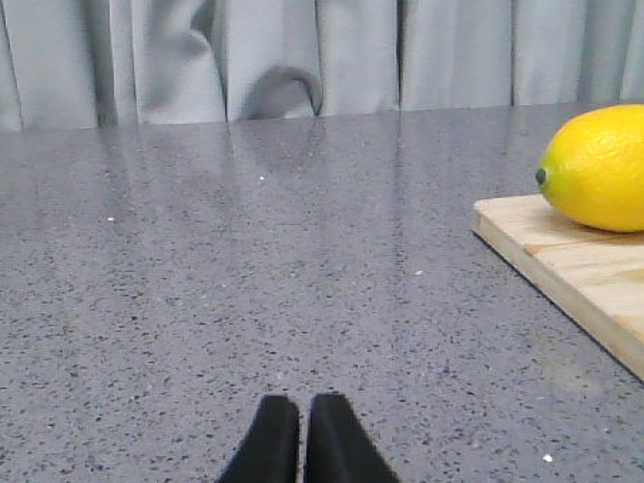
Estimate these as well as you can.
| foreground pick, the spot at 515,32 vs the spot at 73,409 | spot at 73,409 |
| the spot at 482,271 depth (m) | 0.378 |
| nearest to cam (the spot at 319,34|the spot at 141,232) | spot at 141,232 |
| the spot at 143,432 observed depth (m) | 0.259 |
